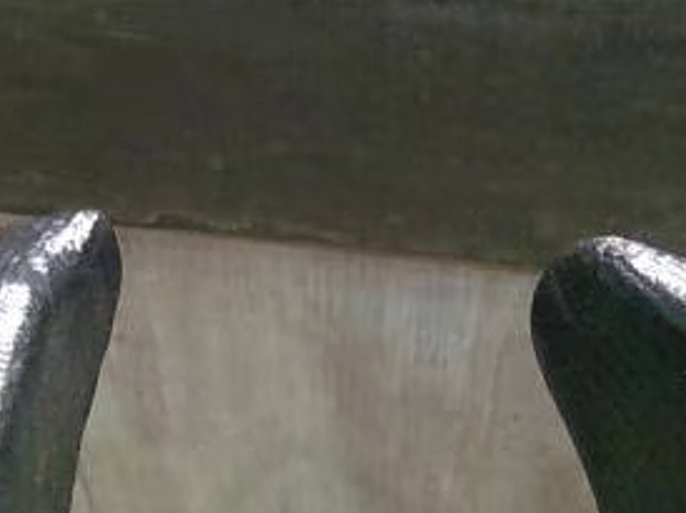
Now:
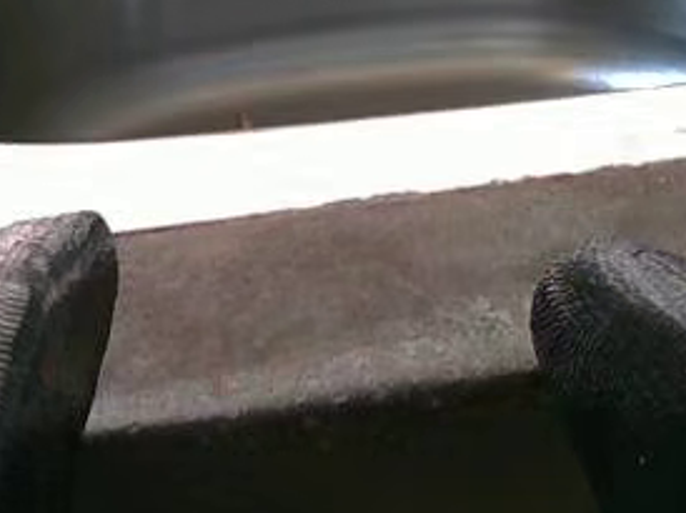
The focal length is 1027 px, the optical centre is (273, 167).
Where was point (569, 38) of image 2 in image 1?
out of view
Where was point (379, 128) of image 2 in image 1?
out of view
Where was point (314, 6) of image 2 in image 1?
out of view
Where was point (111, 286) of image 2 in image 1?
on the gripper
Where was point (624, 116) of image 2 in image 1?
out of view
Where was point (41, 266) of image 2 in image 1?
on the gripper
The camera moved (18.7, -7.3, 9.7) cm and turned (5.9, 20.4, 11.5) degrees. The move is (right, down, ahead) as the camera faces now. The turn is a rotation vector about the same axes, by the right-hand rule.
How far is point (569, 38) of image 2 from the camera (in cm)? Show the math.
In image 1: out of view, so can't triangulate
Estimated depth ≈ 60.5 cm
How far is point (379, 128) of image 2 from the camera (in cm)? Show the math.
In image 1: out of view, so can't triangulate
Estimated depth ≈ 16.4 cm
